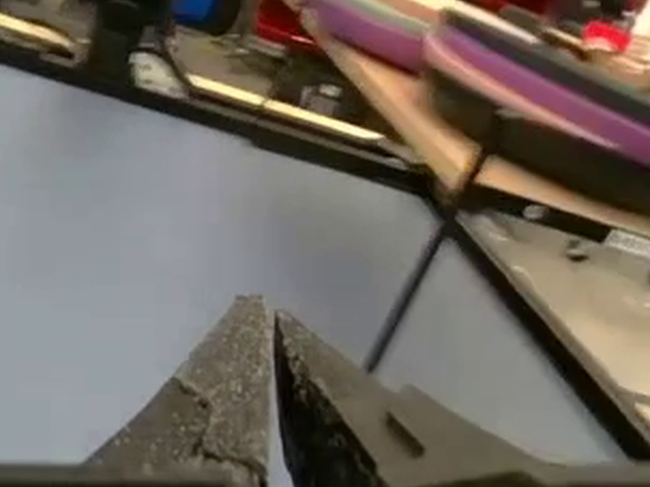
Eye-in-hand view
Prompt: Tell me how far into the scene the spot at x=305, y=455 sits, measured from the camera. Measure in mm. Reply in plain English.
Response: Roughly 84 millimeters from the viewpoint.

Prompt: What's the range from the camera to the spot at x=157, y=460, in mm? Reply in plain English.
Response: 59 millimeters or so.

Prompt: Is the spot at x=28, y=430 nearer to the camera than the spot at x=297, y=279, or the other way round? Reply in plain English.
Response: The spot at x=28, y=430 is nearer the lens.

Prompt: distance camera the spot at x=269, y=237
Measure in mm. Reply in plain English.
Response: 539 millimeters.

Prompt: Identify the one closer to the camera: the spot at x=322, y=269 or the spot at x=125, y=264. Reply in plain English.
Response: The spot at x=125, y=264 is closest.

